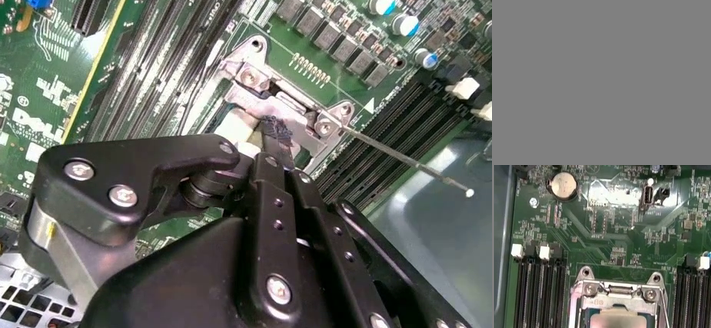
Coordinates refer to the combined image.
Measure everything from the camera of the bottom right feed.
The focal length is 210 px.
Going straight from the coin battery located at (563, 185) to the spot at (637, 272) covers 89 millimeters.
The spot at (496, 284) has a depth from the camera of 155 millimeters.
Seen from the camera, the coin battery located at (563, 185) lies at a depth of 168 millimeters.
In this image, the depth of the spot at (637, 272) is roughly 166 millimeters.
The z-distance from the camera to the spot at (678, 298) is 161 millimeters.
